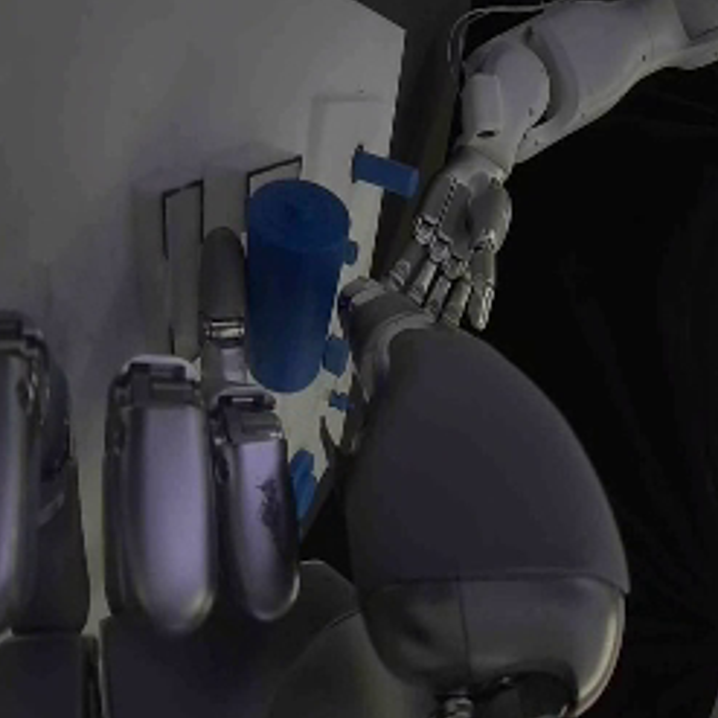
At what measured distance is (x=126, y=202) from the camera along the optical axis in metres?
0.10

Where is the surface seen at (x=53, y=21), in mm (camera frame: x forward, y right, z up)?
(61, -70, 65)

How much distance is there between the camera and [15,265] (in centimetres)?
7.2

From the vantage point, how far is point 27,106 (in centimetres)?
6.2

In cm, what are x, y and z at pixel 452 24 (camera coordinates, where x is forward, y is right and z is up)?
(46.1, 14.0, 36.4)

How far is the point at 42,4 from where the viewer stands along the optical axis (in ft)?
0.18

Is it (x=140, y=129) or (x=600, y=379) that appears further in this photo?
(x=600, y=379)

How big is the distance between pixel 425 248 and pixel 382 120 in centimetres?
12.2

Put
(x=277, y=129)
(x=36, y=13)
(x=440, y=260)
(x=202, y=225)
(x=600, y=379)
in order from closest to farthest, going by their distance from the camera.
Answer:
(x=36, y=13) < (x=202, y=225) < (x=277, y=129) < (x=440, y=260) < (x=600, y=379)

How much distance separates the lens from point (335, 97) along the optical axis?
0.21 meters

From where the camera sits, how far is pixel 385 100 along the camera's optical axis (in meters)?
0.29

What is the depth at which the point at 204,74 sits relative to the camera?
0.11m

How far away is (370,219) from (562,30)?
294mm

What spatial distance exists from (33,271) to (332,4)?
18.1 centimetres

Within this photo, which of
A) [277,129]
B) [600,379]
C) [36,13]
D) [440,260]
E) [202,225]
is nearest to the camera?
[36,13]

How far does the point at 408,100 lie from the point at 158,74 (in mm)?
309

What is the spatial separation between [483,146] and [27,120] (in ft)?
1.29

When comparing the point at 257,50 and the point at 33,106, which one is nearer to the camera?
the point at 33,106

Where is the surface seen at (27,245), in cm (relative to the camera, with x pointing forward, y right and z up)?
(7.3, -8.2, 2.2)

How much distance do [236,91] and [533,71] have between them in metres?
0.36

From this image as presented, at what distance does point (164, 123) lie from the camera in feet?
0.34

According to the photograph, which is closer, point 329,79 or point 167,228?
point 167,228

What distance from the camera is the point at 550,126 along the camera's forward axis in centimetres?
38.5
